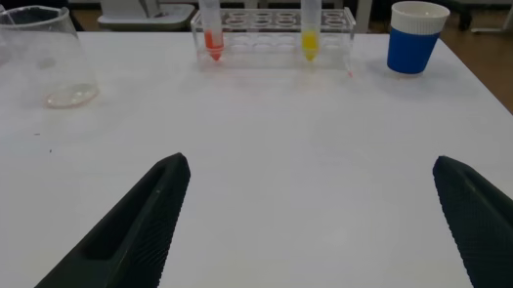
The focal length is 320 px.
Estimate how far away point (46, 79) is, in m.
0.389
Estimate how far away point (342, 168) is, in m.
0.337
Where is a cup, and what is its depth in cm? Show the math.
Location: (419, 18)
Endpoints: (390, 35), (437, 39)
Apparent span = √((437 − 390)² + (39 − 35)²) = 47 px
True span ≈ 6.4 cm
Distance = focal length × true span ÷ apparent span = 320 × 6.4 ÷ 47 = 43.6 cm
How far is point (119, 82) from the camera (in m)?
0.475
